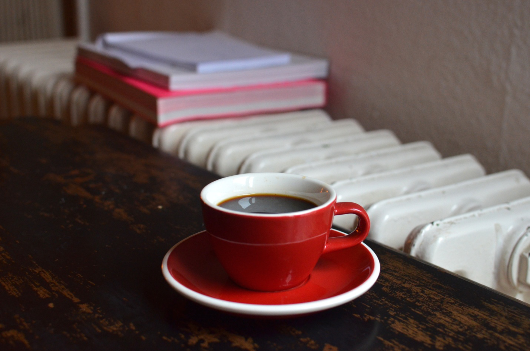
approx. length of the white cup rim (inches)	4
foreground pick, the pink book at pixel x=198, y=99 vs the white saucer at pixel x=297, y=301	white saucer
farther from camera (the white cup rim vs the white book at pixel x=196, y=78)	white book
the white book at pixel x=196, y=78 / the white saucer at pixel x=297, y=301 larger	white book
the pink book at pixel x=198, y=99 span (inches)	11
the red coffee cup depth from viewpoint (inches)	20
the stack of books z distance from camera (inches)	36
